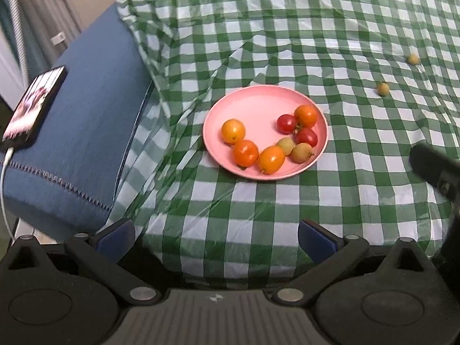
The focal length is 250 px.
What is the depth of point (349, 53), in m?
0.502
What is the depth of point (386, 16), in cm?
47.0
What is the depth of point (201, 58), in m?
0.543
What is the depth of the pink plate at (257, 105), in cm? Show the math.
Actual size ≈ 19.8 cm
Opposite edges: (202, 133), (327, 133)
Size in pixels = 327 − 202 = 125 px
Distance = focal length × actual size ÷ size in pixels = 250 × 19.8 ÷ 125 = 39.6 cm
